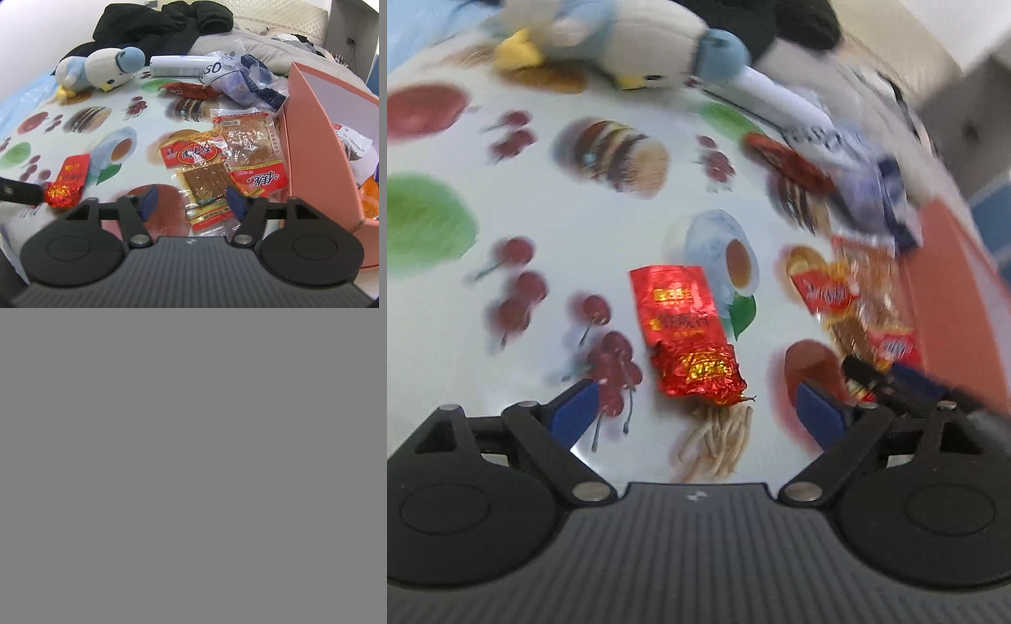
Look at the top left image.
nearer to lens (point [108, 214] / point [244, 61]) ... Point [108, 214].
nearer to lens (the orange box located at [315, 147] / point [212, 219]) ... The orange box located at [315, 147].
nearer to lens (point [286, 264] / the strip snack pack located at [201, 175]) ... Point [286, 264].
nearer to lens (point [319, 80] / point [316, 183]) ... Point [316, 183].
